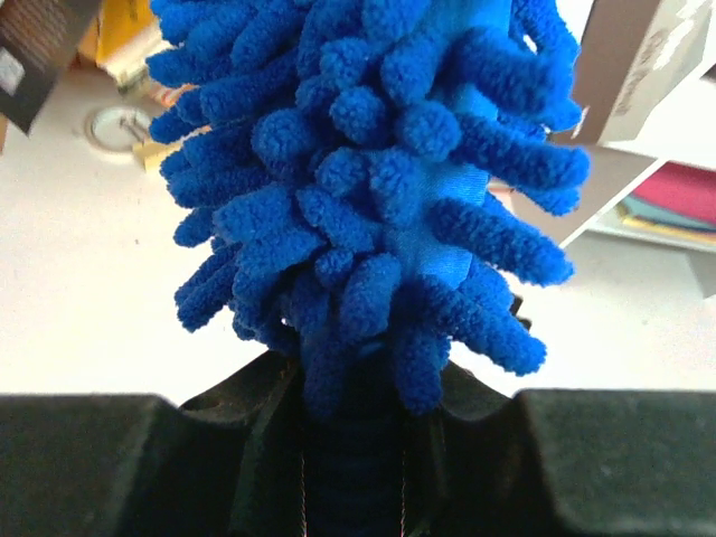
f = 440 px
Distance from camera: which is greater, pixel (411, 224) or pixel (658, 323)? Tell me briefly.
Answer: Farther: pixel (658, 323)
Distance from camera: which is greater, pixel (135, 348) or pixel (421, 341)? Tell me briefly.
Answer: Farther: pixel (135, 348)
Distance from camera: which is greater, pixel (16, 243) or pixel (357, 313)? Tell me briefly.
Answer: Farther: pixel (16, 243)
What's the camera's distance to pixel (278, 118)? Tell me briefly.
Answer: I'd say 7.9 cm.
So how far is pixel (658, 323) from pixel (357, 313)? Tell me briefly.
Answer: Roughly 72.5 cm.
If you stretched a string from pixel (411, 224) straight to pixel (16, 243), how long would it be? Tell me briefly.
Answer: About 55.7 cm.
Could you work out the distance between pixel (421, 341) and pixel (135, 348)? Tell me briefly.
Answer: Best guess: 44.9 cm.
